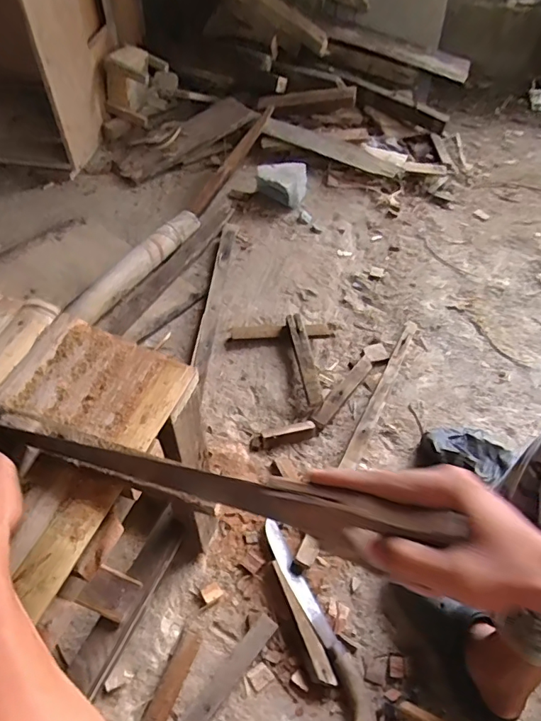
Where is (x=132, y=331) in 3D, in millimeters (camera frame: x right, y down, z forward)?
(-297, -53, 1049)

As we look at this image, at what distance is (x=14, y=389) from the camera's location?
46.3 centimetres

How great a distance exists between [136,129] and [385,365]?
1062 mm

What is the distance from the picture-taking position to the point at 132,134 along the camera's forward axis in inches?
61.21

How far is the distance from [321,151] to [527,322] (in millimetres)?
724

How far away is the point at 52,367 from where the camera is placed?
48.1 cm

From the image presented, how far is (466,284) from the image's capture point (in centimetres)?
125.9

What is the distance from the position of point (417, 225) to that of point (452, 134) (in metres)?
0.50

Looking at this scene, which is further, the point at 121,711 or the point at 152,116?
the point at 152,116

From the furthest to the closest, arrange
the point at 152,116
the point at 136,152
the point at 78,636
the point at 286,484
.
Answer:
the point at 152,116, the point at 136,152, the point at 78,636, the point at 286,484

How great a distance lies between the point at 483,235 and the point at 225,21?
0.97m

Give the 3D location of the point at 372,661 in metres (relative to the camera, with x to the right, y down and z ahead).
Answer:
(0.156, 0.461, 0.674)

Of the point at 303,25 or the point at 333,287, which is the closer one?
the point at 333,287

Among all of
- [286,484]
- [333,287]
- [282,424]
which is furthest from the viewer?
[333,287]

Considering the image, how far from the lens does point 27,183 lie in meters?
1.42

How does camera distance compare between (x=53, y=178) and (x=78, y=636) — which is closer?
(x=78, y=636)

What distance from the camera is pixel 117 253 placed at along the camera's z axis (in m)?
1.20

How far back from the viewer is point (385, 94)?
1645mm

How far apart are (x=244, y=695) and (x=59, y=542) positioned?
463mm

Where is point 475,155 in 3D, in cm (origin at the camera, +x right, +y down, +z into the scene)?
(65.4, -63.6, 167.9)

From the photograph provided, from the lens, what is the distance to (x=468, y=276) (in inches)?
50.32

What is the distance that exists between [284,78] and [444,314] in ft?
2.94

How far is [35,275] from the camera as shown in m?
1.15
